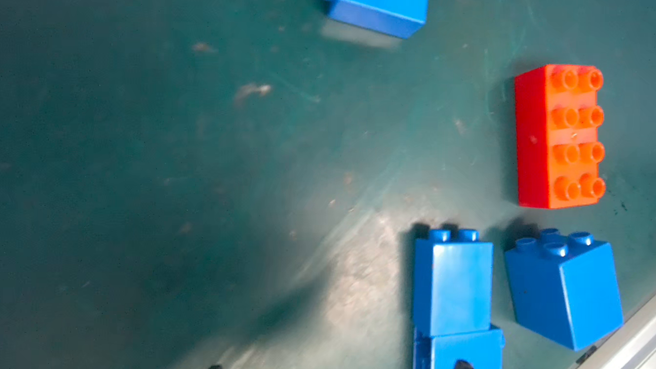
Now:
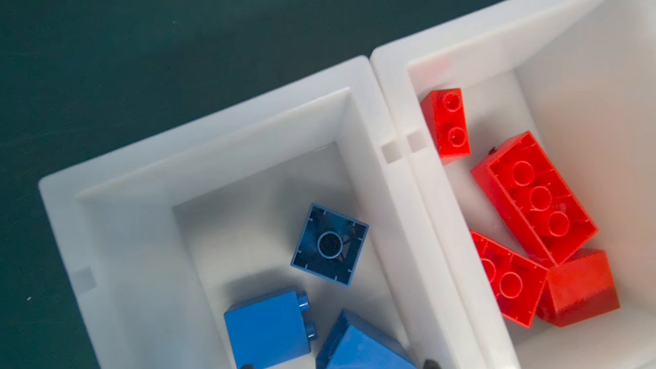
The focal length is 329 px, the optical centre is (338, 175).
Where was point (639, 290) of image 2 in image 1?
out of view
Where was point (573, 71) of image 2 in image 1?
out of view
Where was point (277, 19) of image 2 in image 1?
out of view
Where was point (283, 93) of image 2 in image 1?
out of view
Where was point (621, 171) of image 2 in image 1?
out of view
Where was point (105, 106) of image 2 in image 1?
out of view
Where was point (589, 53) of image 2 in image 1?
out of view
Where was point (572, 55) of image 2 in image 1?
out of view
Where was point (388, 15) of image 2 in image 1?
out of view
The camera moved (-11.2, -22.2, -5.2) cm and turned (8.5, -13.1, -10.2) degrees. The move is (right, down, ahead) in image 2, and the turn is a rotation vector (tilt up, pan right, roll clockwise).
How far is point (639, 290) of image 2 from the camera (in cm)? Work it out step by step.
Match in image 1: out of view, so can't triangulate
Depth: about 17.7 cm
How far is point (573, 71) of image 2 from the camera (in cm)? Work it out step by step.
Match in image 1: out of view, so can't triangulate
Depth: about 16.8 cm
